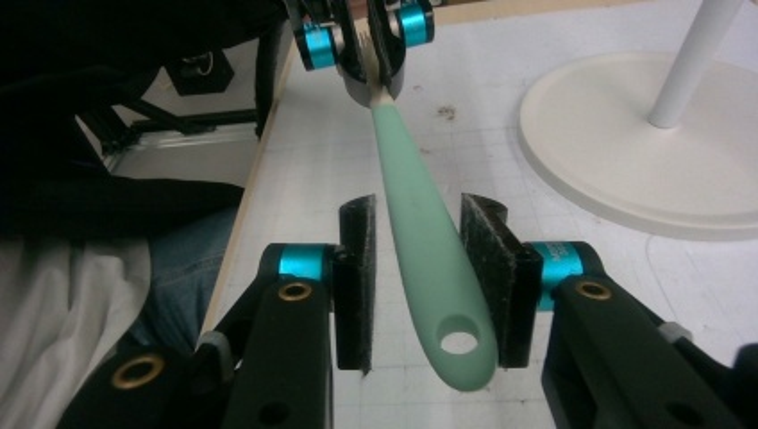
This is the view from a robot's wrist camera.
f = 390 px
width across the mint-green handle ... 1.5 centimetres
